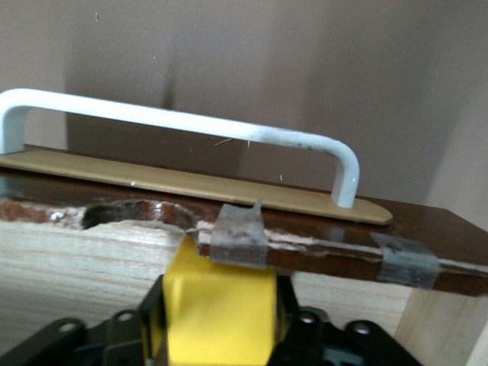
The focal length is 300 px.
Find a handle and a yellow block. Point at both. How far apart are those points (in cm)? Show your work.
Handle: at (16, 101), depth: about 12.4 cm
Yellow block: at (221, 305), depth: about 12.7 cm
Difference across the image: about 12.3 cm
Depth difference = 12.7 - 12.4 = 0.3 cm
Straight-line distance = sqrt(difference across the image^2 + depth difference^2) = sqrt(12.3^2 + 0.3^2) = 12.3 cm
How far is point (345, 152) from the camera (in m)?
0.121
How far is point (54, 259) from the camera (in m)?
0.183
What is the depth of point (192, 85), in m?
0.265
